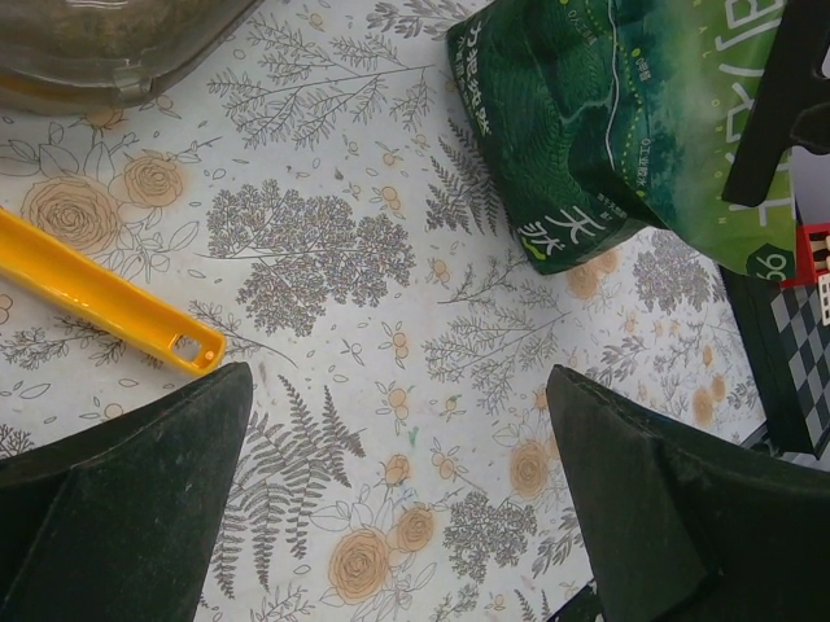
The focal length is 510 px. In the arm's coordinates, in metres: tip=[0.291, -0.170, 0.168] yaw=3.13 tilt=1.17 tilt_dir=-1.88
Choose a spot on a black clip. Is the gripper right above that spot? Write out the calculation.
Black clip: at (791, 110)
Where the gripper would land: (243, 393)
Error right in the picture ≈ 0.207 m
Error up in the picture ≈ 0.141 m
Picture right, in the arm's axes = (cos(yaw), sin(yaw)) = (cos(3.13), sin(3.13)) = (-1.000, 0.012)
Picture up, in the arm's axes = (-sin(yaw), cos(yaw)) = (-0.012, -1.000)
Move = error right × picture right + error up × picture up = 0.207 × (-1.000, 0.012) + 0.141 × (-0.012, -1.000) = (-0.209, -0.139) m
Goal = tip + move = (0.291, -0.170) + (-0.209, -0.139) = (0.082, -0.309) m
Distance to move = √((-0.209)² + (-0.139)²) = 0.251 m
Lined up (within 0.02 m)? 0.251 ≥ 0.02, so no
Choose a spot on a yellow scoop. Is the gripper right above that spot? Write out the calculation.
Yellow scoop: at (35, 259)
Where the gripper would land: (243, 393)
Error right in the picture ≈ -0.098 m
Error up in the picture ≈ 0.053 m
Picture right, in the arm's axes = (cos(yaw), sin(yaw)) = (cos(3.13), sin(3.13)) = (-1.000, 0.012)
Picture up, in the arm's axes = (-sin(yaw), cos(yaw)) = (-0.012, -1.000)
Move = error right × picture right + error up × picture up = -0.098 × (-1.000, 0.012) + 0.053 × (-0.012, -1.000) = (0.097, -0.054) m
Goal = tip + move = (0.291, -0.170) + (0.097, -0.054) = (0.388, -0.224) m
Distance to move = √(0.097² + (-0.054)²) = 0.111 m
Lined up (within 0.02 m)? 0.111 ≥ 0.02, so no
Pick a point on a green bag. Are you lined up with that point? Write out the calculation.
Green bag: at (610, 106)
Where the gripper would land: (243, 393)
Error right in the picture ≈ 0.162 m
Error up in the picture ≈ 0.165 m
Picture right, in the arm's axes = (cos(yaw), sin(yaw)) = (cos(3.13), sin(3.13)) = (-1.000, 0.012)
Picture up, in the arm's axes = (-sin(yaw), cos(yaw)) = (-0.012, -1.000)
Move = error right × picture right + error up × picture up = 0.162 × (-1.000, 0.012) + 0.165 × (-0.012, -1.000) = (-0.164, -0.163) m
Goal = tip + move = (0.291, -0.170) + (-0.164, -0.163) = (0.127, -0.333) m
Distance to move = √((-0.164)² + (-0.163)²) = 0.231 m
Lined up (within 0.02 m)? 0.231 ≥ 0.02, so no
